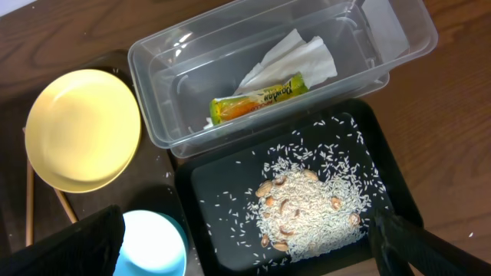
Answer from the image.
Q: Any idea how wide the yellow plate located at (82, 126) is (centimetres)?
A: 17.8 centimetres
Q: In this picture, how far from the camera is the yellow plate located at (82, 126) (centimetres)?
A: 38.6 centimetres
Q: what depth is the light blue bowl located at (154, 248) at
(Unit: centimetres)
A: 34.9 centimetres
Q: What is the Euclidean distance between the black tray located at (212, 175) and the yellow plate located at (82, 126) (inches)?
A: 8.7 inches
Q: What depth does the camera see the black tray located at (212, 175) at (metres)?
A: 0.355 metres
